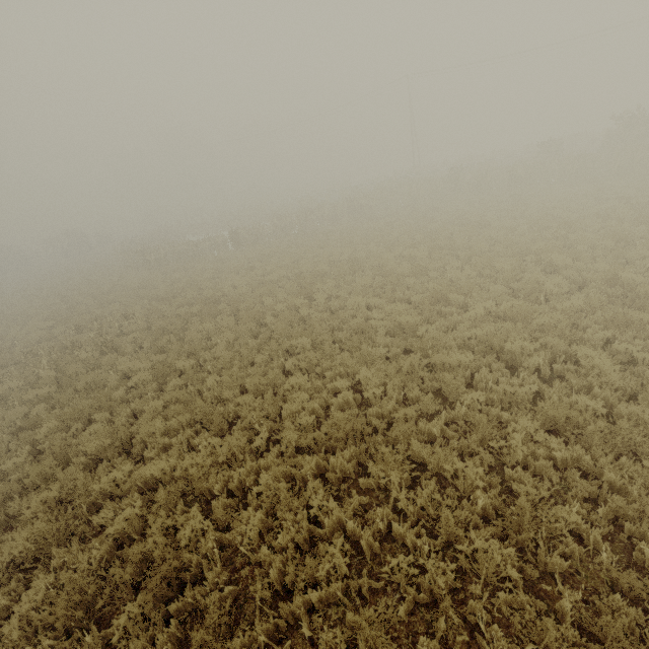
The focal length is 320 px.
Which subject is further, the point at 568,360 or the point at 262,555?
the point at 568,360

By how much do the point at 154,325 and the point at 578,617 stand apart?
45.9 feet

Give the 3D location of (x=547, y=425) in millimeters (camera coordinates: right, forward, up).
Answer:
(3861, 5629, -1750)

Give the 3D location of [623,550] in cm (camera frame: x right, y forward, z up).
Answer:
(371, 403, -280)

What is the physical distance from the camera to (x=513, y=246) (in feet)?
43.9

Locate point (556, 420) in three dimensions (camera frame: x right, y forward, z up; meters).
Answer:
(3.86, 5.40, -1.60)

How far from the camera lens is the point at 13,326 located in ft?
56.3

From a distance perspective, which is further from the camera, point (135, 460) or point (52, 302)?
point (52, 302)

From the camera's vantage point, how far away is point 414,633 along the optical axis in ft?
12.3

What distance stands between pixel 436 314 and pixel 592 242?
7.41m

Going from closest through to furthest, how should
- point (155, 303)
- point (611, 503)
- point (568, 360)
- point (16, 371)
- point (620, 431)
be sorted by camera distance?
point (611, 503) < point (620, 431) < point (568, 360) < point (16, 371) < point (155, 303)

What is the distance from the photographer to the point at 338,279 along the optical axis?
14.2 meters

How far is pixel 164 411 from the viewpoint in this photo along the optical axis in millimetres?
7953

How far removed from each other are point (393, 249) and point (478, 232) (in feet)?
14.0

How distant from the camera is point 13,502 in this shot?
6.32 metres

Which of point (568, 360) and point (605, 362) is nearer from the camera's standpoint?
point (605, 362)

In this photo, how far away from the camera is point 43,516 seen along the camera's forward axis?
5.57 meters

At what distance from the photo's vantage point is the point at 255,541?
5051 millimetres

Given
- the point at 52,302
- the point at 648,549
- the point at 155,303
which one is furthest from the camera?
the point at 52,302

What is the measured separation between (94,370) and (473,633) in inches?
473

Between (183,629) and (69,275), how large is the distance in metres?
34.8

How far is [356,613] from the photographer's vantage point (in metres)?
4.00
